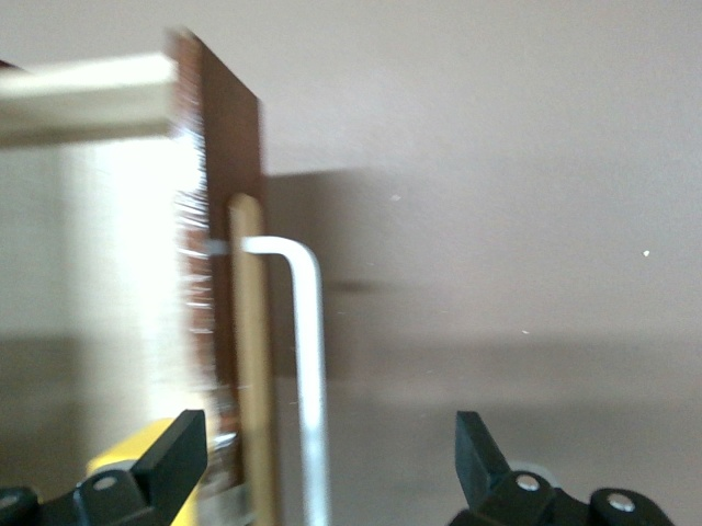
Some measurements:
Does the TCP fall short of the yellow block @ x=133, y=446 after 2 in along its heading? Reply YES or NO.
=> NO.
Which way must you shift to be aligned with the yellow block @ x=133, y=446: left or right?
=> Left.
